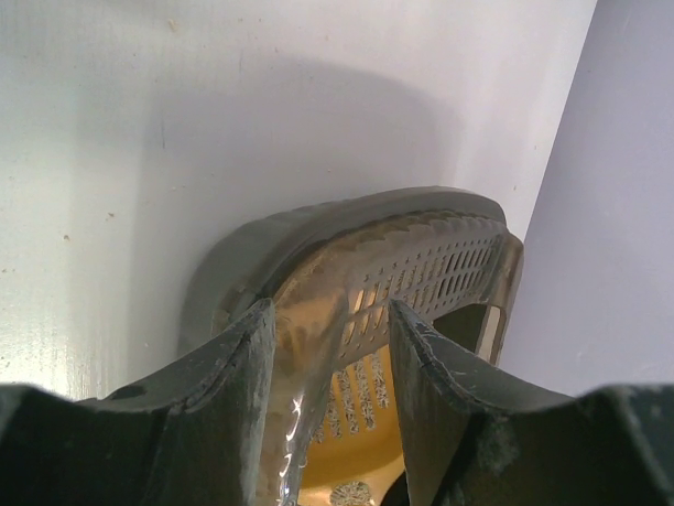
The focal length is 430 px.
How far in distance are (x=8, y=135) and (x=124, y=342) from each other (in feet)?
0.303

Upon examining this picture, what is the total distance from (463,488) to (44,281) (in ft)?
0.505

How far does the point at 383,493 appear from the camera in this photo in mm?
262

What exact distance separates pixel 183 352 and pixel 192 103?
11.5 cm

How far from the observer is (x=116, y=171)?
0.522ft

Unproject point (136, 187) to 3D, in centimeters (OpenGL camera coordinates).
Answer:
(-7.9, 2.5, -16.7)

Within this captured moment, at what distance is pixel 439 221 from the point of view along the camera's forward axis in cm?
21.4

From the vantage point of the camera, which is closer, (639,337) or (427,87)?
(427,87)

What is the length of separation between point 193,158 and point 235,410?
12.3 centimetres

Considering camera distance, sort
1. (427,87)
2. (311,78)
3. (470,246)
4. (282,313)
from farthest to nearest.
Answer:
(427,87) → (470,246) → (311,78) → (282,313)

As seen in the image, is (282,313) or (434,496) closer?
(434,496)

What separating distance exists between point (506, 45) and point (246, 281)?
33.2 cm

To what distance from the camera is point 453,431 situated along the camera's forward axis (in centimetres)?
6.8

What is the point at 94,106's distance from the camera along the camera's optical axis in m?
0.147

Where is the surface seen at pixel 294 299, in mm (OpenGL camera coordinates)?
(-15, -16, -153)

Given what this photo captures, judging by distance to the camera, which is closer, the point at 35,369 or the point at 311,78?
the point at 35,369

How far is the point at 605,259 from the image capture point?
0.593 m

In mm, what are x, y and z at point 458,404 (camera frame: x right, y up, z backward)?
(18, -23, -65)

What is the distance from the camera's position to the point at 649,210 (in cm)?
55.3

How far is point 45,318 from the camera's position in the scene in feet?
0.514

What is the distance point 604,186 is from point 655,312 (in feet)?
0.590

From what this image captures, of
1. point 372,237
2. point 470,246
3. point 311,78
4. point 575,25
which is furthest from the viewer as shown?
point 575,25

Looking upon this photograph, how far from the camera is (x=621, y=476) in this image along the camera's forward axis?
1.34 inches
